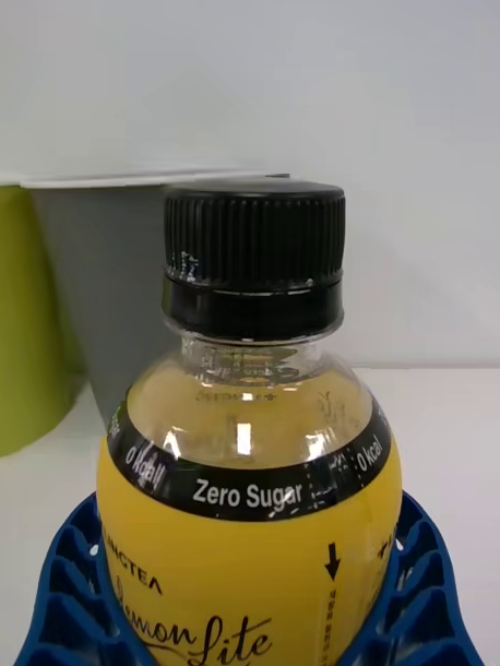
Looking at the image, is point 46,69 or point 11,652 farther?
point 46,69

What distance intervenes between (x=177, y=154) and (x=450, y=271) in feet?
1.020

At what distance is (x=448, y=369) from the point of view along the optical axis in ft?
1.634

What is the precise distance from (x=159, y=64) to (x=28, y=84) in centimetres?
12.9

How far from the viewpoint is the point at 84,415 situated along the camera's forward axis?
433 mm

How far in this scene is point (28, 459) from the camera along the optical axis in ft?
1.215

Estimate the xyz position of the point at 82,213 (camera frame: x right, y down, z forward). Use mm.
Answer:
(-102, -73, 258)

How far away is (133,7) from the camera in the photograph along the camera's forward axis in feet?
1.234

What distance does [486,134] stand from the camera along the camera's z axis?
407 mm

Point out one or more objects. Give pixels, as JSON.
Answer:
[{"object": "PET bottle", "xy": [249, 506]}]

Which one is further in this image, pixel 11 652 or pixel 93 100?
pixel 93 100

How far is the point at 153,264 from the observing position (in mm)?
271

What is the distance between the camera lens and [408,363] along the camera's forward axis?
0.511 m

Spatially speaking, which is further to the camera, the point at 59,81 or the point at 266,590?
the point at 59,81

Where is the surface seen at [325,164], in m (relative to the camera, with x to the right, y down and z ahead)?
(0.075, -0.167, 0.424)

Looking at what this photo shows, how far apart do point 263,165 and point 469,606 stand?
38.7 cm

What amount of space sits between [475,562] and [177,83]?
45.1 centimetres

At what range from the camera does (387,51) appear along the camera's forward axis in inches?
15.04
